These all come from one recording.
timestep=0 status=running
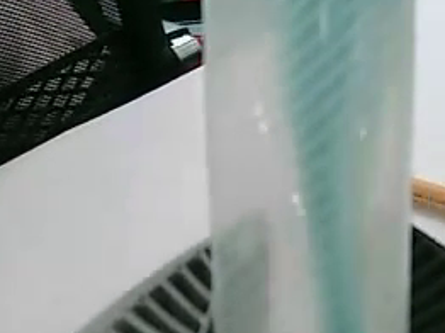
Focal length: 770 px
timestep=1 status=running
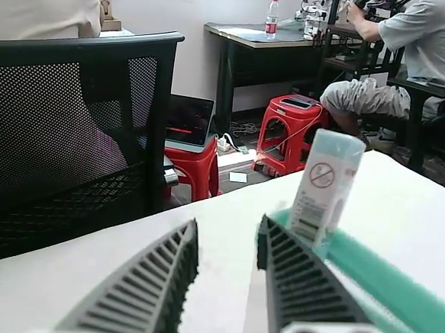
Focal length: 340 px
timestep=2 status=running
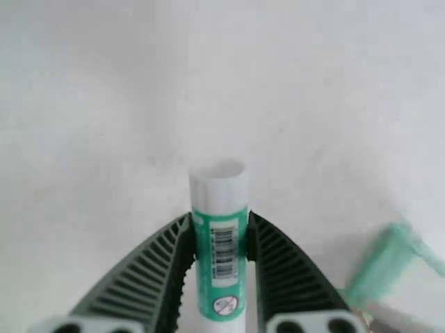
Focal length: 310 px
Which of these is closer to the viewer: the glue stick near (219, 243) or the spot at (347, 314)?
The spot at (347, 314).
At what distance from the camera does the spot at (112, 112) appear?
Roughly 0.190 metres.
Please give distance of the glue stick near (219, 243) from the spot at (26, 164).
Roughly 0.148 metres.
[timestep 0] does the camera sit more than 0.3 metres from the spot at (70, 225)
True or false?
True.
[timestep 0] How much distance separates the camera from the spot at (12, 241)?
Roughly 0.450 metres.
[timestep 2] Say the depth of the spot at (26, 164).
Roughly 0.195 metres.
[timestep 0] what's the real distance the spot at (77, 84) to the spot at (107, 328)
Roughly 0.690 metres.
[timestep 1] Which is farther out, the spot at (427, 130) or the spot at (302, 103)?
The spot at (302, 103).
